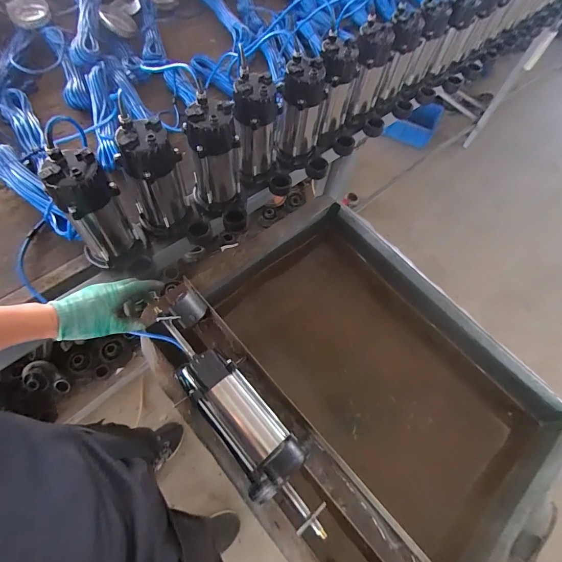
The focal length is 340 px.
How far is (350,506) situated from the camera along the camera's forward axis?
21.67 inches

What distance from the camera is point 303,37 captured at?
3.310ft

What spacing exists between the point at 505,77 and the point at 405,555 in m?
2.221

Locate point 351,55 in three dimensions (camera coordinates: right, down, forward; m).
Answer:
(0.156, -0.499, 0.750)

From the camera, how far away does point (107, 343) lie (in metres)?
1.338

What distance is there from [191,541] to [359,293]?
564 millimetres

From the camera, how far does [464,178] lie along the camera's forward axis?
1.843 m

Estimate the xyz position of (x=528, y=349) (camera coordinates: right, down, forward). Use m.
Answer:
(1.210, 0.337, 1.655)

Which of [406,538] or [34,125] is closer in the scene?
[406,538]

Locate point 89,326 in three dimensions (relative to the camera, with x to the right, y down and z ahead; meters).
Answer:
(-0.291, 0.069, 0.513)

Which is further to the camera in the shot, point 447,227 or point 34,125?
point 447,227

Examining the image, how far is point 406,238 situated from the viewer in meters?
1.725

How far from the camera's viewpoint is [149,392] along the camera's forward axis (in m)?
1.299

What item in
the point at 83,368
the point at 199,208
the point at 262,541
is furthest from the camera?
the point at 83,368

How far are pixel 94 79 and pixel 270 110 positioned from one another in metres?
0.540

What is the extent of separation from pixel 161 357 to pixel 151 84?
766 mm

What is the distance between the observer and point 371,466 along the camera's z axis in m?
0.748

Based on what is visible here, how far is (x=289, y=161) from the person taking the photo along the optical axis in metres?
0.823

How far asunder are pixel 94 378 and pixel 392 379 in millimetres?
1138

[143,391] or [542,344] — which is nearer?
[143,391]

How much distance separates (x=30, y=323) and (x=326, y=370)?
0.580 metres

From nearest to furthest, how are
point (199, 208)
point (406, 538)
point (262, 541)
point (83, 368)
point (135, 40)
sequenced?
point (406, 538) < point (199, 208) < point (135, 40) < point (262, 541) < point (83, 368)

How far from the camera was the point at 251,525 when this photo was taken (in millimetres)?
1202
